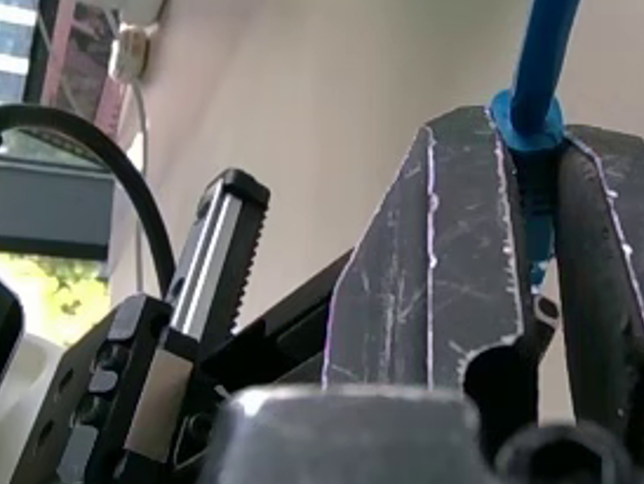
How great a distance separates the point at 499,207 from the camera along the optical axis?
7.5 centimetres

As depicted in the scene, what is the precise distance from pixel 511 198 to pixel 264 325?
11.1cm

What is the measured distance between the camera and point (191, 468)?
16.5 cm

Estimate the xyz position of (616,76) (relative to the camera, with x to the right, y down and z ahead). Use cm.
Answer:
(6.3, -3.5, 19.0)

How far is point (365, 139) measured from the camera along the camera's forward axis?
32.6 cm

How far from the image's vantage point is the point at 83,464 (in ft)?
0.513

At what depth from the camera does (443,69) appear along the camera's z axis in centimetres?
27.4

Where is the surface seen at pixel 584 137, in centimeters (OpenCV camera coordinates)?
(2.6, -1.0, 9.0)

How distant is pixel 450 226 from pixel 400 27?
244mm

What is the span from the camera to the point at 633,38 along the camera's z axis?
0.185 meters

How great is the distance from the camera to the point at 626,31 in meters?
0.188

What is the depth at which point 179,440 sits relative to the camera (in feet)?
0.547

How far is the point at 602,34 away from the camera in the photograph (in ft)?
0.643

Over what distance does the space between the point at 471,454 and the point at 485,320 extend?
0.62 inches

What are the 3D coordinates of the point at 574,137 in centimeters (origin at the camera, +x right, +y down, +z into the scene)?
(2.5, -1.0, 9.0)
